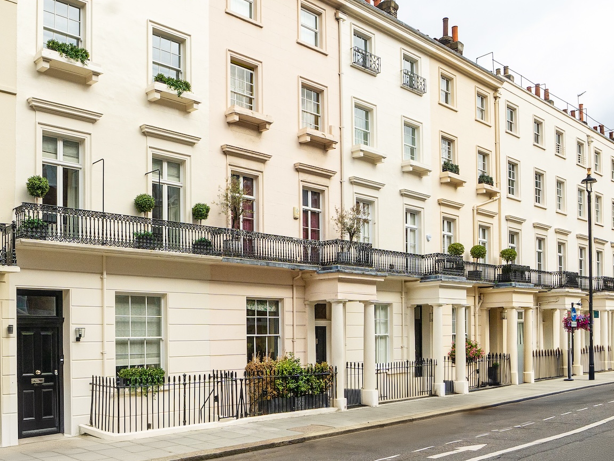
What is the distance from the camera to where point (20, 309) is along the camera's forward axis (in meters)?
15.6

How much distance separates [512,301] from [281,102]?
1479 centimetres

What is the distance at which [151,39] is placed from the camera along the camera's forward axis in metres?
18.8

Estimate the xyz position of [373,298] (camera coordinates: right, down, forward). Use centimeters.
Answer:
(200, 206, 2331)

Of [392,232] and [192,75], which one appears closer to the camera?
[192,75]

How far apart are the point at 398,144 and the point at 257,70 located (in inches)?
299

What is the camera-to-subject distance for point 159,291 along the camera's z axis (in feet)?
59.8

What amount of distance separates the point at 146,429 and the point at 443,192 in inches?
690

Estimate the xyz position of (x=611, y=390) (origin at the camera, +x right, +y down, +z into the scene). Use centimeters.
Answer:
(1167, 613, 3023)

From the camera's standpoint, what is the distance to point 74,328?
639 inches

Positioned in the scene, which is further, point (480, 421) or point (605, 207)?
point (605, 207)

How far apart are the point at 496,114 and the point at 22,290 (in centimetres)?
2513

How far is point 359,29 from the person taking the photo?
26616 millimetres

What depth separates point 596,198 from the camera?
46543 millimetres

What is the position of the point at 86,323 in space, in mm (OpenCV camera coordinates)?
(-4978, 2088, 16500)

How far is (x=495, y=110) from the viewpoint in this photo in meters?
34.8

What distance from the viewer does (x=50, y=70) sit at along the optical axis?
16277 millimetres

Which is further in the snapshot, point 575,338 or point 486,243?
point 575,338

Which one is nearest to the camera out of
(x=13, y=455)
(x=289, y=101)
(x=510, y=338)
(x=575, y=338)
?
(x=13, y=455)

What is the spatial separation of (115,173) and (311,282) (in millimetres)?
7609

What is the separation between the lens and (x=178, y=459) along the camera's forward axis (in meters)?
13.5

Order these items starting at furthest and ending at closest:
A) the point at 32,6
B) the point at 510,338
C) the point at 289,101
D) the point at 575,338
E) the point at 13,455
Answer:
the point at 575,338
the point at 510,338
the point at 289,101
the point at 32,6
the point at 13,455

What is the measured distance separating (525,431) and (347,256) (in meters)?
7.34
